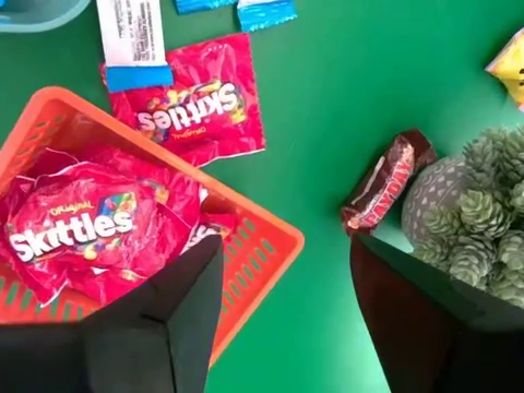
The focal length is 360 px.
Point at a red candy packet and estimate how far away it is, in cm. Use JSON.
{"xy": [198, 115], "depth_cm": 20.3}
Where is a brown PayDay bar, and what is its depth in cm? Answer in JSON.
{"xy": [411, 154], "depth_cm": 26.4}
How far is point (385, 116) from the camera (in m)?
0.264
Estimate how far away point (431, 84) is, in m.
0.268
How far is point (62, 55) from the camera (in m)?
0.179
